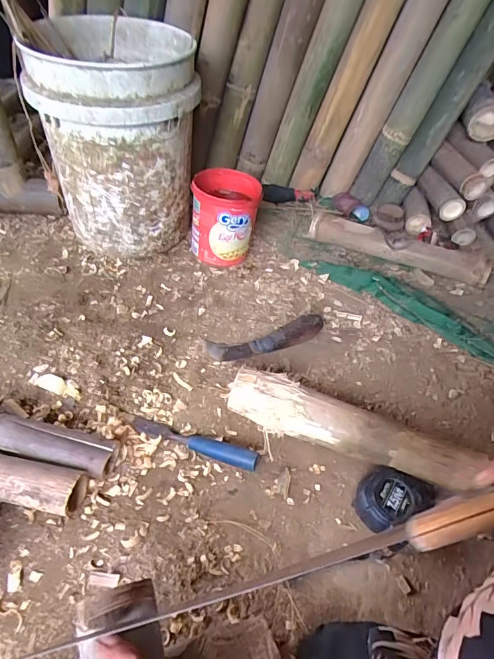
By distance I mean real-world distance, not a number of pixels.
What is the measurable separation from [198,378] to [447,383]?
16.84 inches

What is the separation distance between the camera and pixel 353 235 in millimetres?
951

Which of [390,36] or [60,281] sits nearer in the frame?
[60,281]

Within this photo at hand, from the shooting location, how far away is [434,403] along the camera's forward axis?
2.246ft

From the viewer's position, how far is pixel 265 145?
101.7 cm

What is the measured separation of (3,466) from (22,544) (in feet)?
0.308

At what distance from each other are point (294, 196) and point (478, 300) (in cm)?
51.2

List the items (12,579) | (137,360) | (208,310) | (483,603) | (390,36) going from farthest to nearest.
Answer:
(390,36) > (208,310) > (137,360) > (12,579) > (483,603)

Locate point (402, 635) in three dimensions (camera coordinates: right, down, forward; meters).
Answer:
(0.152, 0.300, 0.401)

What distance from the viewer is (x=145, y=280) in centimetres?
84.9

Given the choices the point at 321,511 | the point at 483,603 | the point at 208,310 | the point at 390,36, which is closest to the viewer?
the point at 483,603

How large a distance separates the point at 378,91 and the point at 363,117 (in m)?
0.061

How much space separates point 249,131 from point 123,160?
418mm

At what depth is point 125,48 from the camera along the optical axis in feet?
2.663

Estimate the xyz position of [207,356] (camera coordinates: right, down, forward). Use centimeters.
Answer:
(-6.9, 4.6, 71.3)

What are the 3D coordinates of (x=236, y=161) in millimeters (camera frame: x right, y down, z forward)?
(-27, -436, 1077)

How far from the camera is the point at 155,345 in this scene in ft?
2.391

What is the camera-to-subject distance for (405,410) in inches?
26.39

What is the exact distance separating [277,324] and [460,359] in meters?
0.338

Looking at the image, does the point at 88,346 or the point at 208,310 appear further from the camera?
the point at 208,310

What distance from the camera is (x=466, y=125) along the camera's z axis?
3.337 feet

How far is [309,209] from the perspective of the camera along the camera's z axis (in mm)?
1075

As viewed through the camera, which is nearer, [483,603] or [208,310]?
[483,603]
